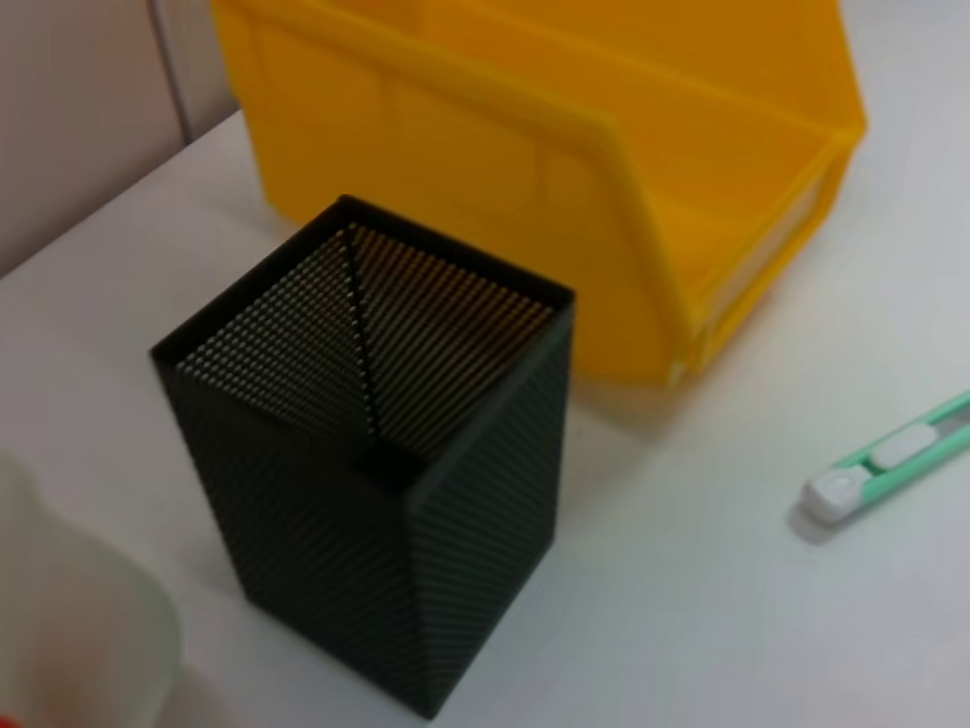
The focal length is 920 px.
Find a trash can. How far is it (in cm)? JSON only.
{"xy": [607, 228], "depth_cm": 27.4}
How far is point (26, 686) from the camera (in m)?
0.24
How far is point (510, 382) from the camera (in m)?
0.20
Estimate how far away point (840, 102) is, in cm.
34.1
